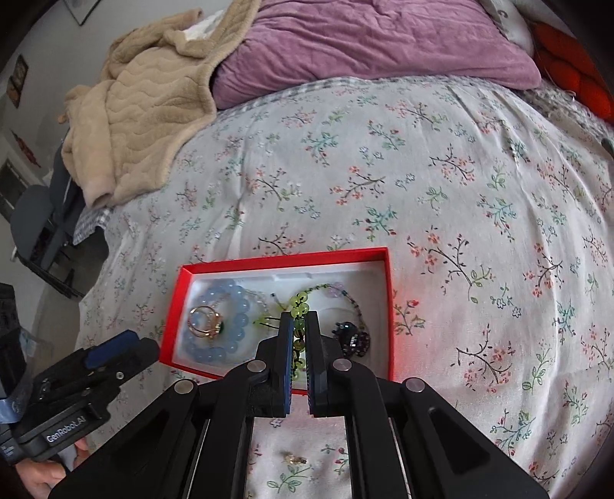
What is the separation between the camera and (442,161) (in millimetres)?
212

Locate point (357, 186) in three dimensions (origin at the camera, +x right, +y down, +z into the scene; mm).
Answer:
(62, -78, 242)

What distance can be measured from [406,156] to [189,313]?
27.7 centimetres

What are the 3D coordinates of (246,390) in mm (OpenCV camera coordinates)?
(-16, 40, 63)

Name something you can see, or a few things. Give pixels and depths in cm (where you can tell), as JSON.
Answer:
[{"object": "purple pillow", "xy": [383, 46]}, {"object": "beige blanket", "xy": [146, 115], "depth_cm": 43.5}, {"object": "dark brooch", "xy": [353, 338], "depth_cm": 13.6}, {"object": "red box", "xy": [288, 260], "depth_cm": 17.4}, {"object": "green bead bracelet", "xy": [299, 303]}, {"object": "pale blue bead bracelet", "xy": [238, 326]}]

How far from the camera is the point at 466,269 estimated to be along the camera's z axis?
16.4 cm

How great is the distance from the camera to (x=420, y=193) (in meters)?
0.211

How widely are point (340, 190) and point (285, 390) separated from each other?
0.221 metres

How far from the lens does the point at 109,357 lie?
0.362ft

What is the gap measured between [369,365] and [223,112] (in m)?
0.614

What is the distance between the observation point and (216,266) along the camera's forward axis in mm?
196

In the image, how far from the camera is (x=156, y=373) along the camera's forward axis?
8.32 inches

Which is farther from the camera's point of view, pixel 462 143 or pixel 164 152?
pixel 164 152

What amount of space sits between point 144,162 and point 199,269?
442 millimetres

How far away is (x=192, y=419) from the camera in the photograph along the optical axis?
2.06 inches

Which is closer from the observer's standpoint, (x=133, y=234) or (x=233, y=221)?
(x=233, y=221)

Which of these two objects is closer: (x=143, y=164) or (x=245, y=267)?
(x=245, y=267)

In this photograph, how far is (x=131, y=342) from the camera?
13.5 centimetres
